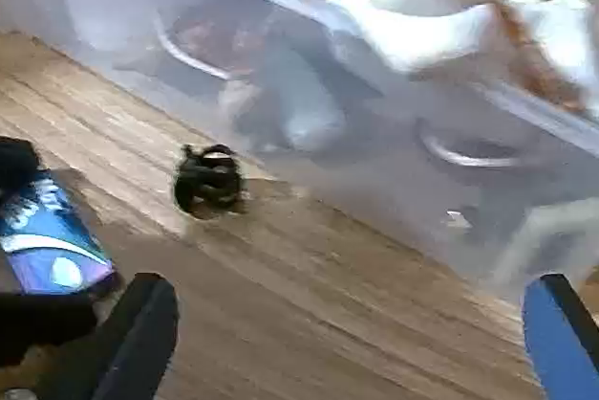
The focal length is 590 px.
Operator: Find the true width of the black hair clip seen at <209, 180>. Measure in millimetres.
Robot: 23 millimetres
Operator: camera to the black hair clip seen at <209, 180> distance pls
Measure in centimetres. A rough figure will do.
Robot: 18 centimetres
